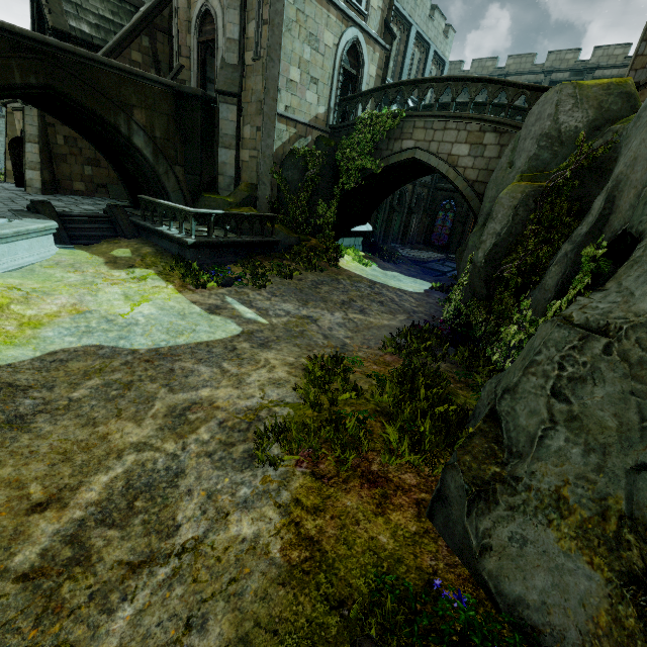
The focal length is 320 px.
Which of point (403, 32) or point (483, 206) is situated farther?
point (403, 32)

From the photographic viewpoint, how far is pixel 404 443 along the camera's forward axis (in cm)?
381

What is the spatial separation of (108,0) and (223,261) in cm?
1724

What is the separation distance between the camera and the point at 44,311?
22.7 ft

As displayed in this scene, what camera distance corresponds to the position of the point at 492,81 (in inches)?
445

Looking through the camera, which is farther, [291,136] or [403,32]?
[403,32]

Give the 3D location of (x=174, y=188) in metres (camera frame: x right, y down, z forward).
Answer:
(-6.14, -5.56, 13.32)

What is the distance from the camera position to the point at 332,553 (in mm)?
3092

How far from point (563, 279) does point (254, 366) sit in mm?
6177

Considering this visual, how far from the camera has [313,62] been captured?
13.6 m

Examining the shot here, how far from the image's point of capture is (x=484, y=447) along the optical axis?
317 cm

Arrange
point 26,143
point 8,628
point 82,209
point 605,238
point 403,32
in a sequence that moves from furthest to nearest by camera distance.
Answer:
point 403,32, point 26,143, point 82,209, point 605,238, point 8,628

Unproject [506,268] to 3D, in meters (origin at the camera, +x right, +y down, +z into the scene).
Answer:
(4.60, -1.38, 8.10)

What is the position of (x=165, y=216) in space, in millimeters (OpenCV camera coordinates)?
(-6816, -4595, 13938)

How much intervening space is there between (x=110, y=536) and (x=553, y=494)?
14.1 feet

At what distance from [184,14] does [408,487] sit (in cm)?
2052

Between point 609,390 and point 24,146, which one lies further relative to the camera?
point 24,146

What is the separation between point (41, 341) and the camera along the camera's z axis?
5973 millimetres

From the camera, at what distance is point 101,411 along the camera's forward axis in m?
4.82

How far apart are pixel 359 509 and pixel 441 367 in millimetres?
4911

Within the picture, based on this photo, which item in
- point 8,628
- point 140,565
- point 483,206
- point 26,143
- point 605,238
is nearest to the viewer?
point 8,628

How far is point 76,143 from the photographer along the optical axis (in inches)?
651

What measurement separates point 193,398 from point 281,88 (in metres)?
13.1
